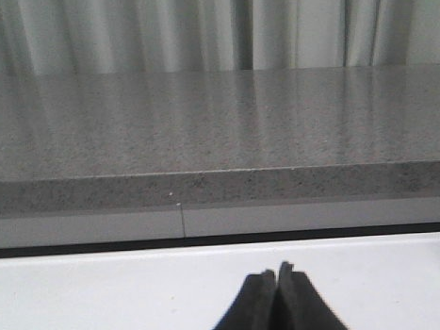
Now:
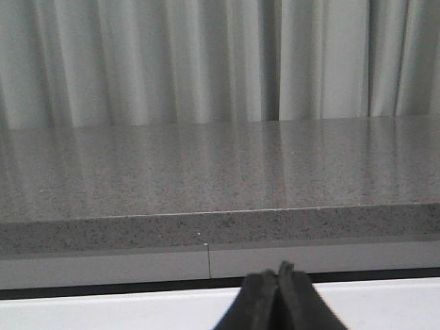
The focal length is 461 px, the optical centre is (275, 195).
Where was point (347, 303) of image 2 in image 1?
[321, 261]
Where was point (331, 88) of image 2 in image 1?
[306, 35]
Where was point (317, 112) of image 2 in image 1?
[292, 61]
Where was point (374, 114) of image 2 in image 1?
[350, 64]
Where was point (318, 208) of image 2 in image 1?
[293, 168]
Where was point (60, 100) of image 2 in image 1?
[19, 46]
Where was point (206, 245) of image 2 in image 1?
[179, 205]
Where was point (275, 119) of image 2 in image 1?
[249, 68]
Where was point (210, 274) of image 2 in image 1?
[184, 234]
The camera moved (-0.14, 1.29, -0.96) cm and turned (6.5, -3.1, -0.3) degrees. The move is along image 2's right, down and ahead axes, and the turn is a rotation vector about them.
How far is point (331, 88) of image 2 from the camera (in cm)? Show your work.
Same point in image 1: (306, 35)
Lens distortion: small
Corrected for the turn = (306, 35) rotated by (-6.5, 3.1, 0.3) degrees = (330, 91)
Disparity in y = 91 - 88 = 3 px, too small to triangulate
Depth ≈ 110.7 cm
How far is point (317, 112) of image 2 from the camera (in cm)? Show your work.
Same point in image 1: (292, 61)
Lens distortion: small
Corrected for the turn = (292, 61) rotated by (-6.5, 3.1, 0.3) degrees = (317, 116)
Disparity in y = 116 - 112 = 4 px, too small to triangulate
Depth ≈ 114.4 cm
